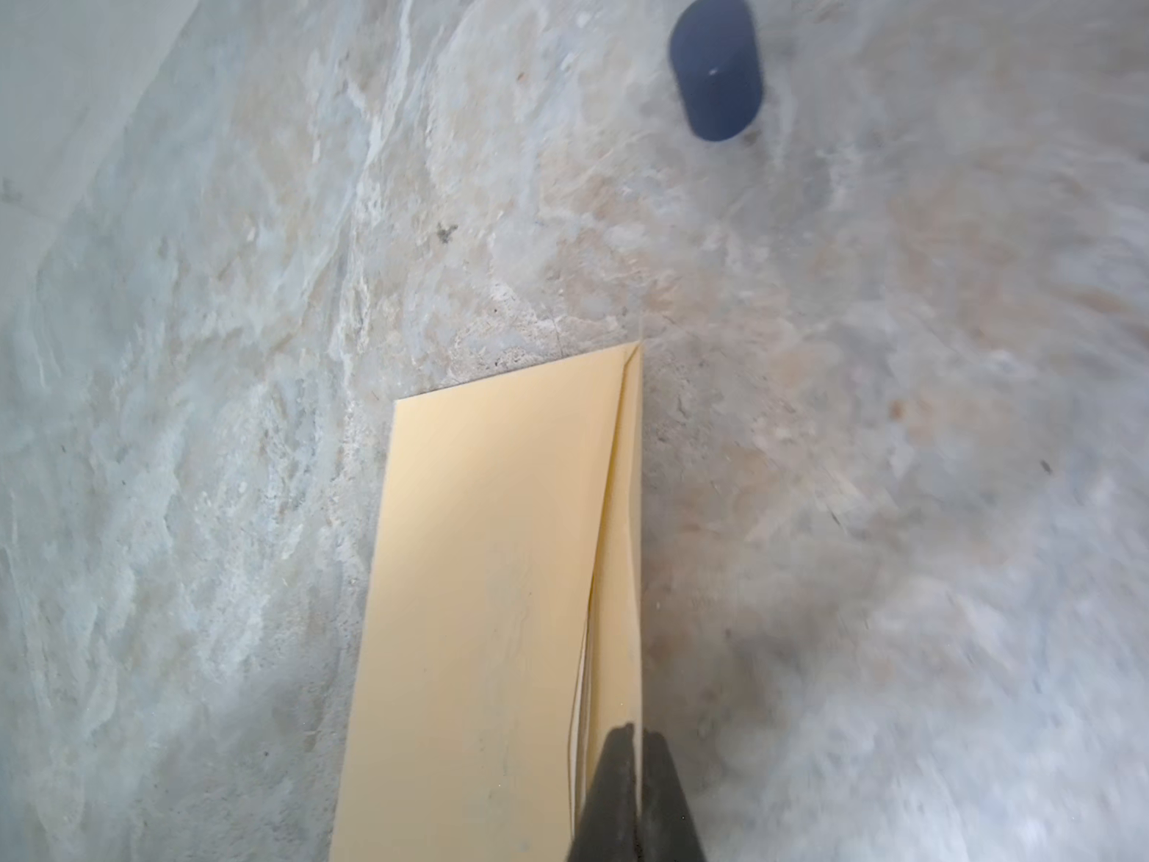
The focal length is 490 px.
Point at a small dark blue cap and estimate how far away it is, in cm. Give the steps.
Pixel: (716, 65)
Endpoints: (675, 76), (759, 61)
Span in the image = √((759 − 675)² + (76 − 61)²) = 85 px
Physical span ≈ 2.5 cm
Depth = focal length × physical span / span in the image = 490 × 2.5 / 85 = 14.4 cm
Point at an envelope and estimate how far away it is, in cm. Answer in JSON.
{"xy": [500, 635], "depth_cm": 16.9}
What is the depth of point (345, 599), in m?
0.202
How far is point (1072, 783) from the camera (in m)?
0.113
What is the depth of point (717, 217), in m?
0.160
